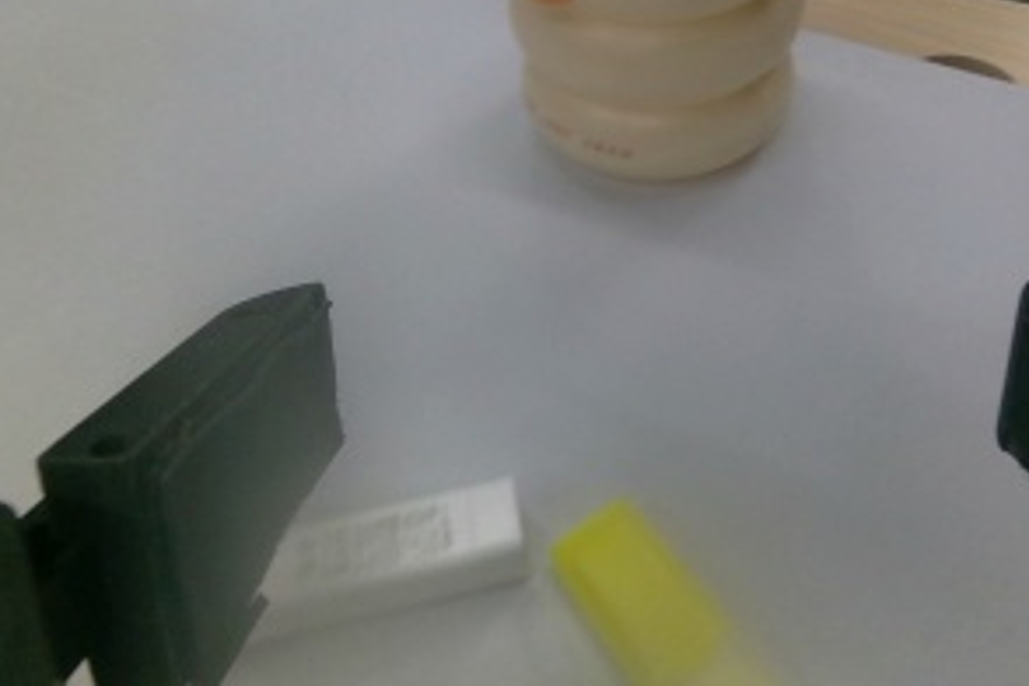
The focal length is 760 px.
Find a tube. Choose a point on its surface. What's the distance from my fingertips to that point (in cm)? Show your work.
Where the fingertips would meet: pixel (660, 309), depth ≈ 11.2 cm
Tube: pixel (400, 544), depth ≈ 17.3 cm
Forward = object depth - fingertip depth = 17.3 - 11.2 = 6.1 cm
Right of the fingertips ≈ -5.5 cm
Down from the fingertips ≈ 5.7 cm
Total distance = √(forward² + right² + down²) = √(6.1² + (-5.5)² + 5.7²) = 10.0 cm
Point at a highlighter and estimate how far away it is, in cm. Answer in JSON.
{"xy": [656, 589], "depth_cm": 16.9}
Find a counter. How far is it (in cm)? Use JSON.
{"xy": [124, 92], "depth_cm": 34.2}
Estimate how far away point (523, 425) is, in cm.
21.5
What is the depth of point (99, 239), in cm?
27.8
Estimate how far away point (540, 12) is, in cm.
24.0
